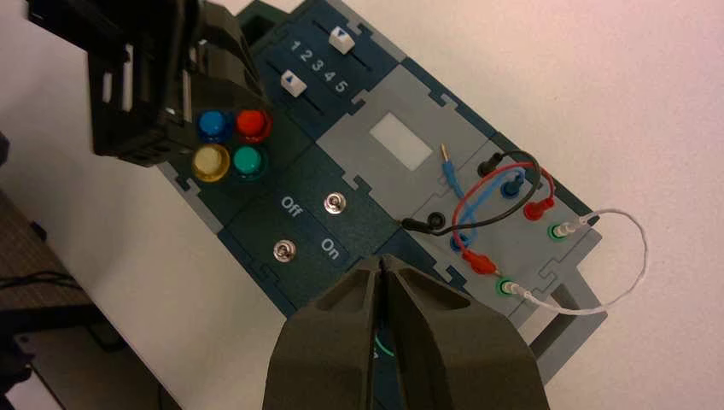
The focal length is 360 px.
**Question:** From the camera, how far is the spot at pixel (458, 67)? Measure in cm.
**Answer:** 39.6

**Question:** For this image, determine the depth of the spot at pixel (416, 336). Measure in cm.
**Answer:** 8.8

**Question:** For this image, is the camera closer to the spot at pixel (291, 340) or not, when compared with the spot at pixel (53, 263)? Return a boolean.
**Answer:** True

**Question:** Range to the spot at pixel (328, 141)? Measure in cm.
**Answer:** 29.5

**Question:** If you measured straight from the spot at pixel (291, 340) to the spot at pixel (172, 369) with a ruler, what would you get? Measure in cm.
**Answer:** 35.0

